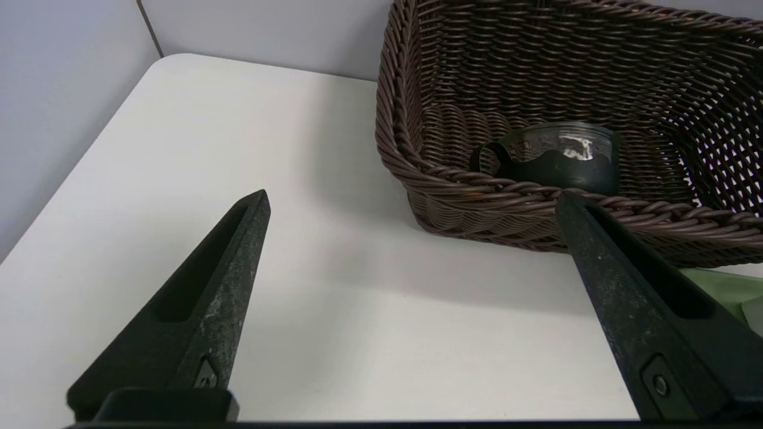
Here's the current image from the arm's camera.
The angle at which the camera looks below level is 57 deg.
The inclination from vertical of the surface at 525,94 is 10 deg.
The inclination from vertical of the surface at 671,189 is 89 deg.
